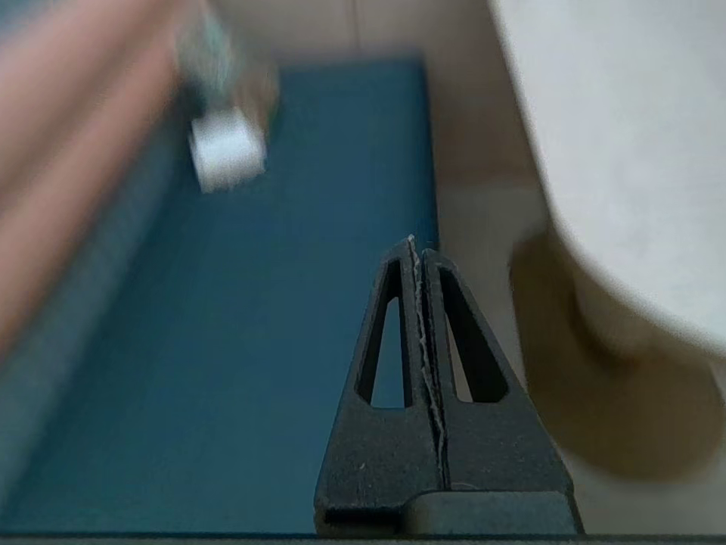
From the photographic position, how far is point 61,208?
700 millimetres

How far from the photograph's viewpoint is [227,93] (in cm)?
108.7

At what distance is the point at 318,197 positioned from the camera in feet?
3.218

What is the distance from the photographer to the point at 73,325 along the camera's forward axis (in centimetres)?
80.2

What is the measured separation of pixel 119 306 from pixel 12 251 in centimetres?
25.6

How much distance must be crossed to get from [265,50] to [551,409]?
1.280 meters

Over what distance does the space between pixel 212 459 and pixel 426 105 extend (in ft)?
3.102

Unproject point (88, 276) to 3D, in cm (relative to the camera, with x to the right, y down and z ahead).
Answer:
(-46.7, 0.7, 84.1)

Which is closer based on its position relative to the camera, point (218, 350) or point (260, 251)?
point (218, 350)

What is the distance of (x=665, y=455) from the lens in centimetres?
103.2

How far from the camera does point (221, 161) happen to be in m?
1.037

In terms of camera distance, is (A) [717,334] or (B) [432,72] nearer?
(A) [717,334]

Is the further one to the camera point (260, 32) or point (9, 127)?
point (260, 32)

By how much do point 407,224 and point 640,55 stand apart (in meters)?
0.443

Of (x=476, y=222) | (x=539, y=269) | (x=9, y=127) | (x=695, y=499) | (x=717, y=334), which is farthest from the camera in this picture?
(x=476, y=222)

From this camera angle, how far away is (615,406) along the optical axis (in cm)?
111.6

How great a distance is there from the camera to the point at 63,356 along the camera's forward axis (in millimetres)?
780

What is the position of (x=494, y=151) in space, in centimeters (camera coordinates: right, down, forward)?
(46.4, -42.8, 173.0)

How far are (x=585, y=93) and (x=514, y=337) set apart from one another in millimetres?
888

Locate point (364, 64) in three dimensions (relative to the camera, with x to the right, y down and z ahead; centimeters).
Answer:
(0.6, -58.2, 138.2)

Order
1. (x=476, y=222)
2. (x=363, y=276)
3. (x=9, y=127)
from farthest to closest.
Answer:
1. (x=476, y=222)
2. (x=363, y=276)
3. (x=9, y=127)

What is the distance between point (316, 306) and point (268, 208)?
0.287 meters

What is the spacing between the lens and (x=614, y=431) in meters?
1.079
